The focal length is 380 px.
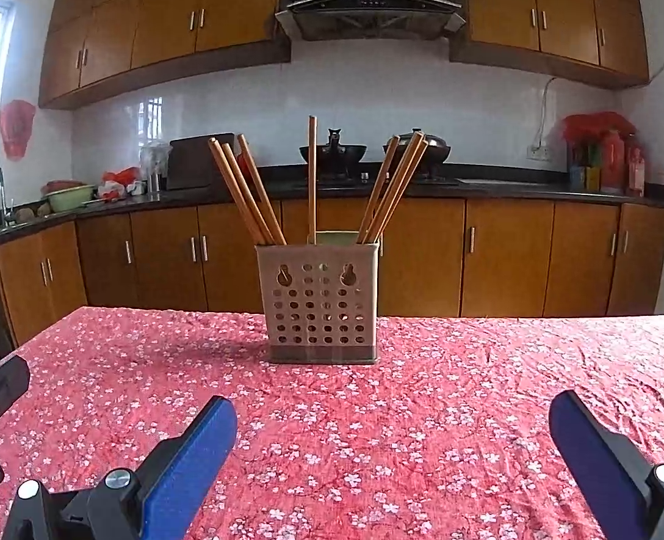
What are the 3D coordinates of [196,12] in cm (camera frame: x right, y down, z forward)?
(-74.3, -128.8, 149.3)

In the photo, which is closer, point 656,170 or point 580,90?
point 656,170

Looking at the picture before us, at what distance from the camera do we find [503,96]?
1.81m

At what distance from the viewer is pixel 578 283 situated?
148.9 cm

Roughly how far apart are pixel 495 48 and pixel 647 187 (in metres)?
1.11

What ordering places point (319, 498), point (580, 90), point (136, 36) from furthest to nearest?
point (580, 90) → point (136, 36) → point (319, 498)

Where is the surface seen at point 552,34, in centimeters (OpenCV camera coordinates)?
(102.6, -120.5, 136.7)

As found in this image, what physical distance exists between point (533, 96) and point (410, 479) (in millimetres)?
2220

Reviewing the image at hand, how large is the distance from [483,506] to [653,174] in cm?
216.1

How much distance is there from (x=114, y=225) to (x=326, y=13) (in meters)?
1.38

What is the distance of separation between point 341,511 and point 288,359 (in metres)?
0.23

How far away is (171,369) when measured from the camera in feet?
1.39

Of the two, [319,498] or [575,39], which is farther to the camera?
[575,39]

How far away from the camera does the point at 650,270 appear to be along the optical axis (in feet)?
4.66

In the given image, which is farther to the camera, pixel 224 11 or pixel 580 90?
pixel 580 90

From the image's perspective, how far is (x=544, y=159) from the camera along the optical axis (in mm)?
1874

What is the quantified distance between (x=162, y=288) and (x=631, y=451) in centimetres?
182.9

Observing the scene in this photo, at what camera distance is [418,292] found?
5.166 ft

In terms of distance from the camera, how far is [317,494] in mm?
240

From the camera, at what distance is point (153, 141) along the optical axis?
2.05 metres

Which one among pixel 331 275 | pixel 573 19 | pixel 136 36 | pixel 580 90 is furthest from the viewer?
pixel 580 90

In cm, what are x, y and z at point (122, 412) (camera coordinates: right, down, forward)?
(-22.6, 14.3, 33.2)

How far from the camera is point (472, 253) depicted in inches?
59.26
